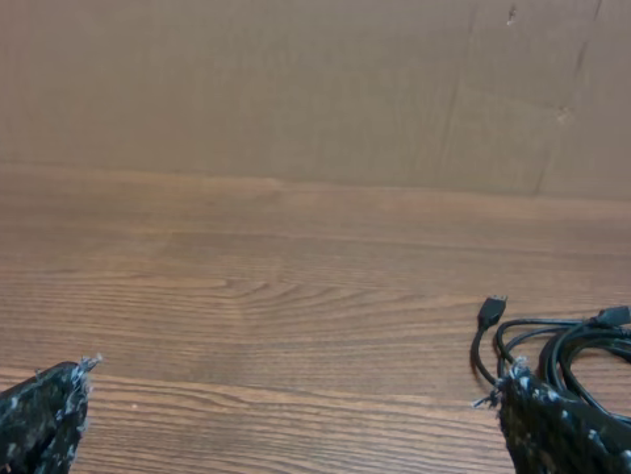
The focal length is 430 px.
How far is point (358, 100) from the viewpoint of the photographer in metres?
0.573

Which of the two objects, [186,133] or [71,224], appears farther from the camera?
[186,133]

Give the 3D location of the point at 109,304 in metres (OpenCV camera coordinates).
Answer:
(-0.179, 0.059, 0.363)

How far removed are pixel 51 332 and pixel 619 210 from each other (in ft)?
2.267

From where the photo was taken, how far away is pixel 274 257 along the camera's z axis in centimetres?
44.5

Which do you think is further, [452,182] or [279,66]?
[452,182]

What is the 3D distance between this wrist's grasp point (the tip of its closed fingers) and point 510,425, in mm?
48

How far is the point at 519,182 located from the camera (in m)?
0.621

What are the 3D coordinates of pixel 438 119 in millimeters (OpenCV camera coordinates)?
(165, -159, 582)

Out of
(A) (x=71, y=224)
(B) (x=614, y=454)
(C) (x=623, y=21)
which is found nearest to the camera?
(B) (x=614, y=454)

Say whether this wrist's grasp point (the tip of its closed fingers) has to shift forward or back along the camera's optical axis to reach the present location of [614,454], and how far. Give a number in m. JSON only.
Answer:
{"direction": "back", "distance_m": 0.030}

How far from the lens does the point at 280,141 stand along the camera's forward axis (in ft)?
1.974

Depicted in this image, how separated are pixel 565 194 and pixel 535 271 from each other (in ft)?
0.798

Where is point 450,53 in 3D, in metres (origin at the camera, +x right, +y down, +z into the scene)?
(0.169, -0.231, 0.542)

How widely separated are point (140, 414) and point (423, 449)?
0.183 m

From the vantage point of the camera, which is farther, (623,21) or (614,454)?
(623,21)

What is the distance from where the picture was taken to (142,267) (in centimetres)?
41.4

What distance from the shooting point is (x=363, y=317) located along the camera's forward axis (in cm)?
37.1

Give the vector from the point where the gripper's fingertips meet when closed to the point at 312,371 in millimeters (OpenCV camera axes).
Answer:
(2, 66, 221)

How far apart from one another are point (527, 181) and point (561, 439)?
2.011ft

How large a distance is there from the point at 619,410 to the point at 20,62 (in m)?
0.754

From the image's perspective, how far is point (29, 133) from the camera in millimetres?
605

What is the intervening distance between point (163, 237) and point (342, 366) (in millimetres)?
256

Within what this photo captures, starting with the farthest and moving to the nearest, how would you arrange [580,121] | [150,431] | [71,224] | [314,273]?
[580,121]
[71,224]
[314,273]
[150,431]

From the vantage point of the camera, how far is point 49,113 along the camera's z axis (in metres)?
0.591

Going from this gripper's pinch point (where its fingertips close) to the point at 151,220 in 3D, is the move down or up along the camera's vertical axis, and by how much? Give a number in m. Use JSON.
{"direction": "up", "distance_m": 0.053}

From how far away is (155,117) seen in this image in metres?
0.590
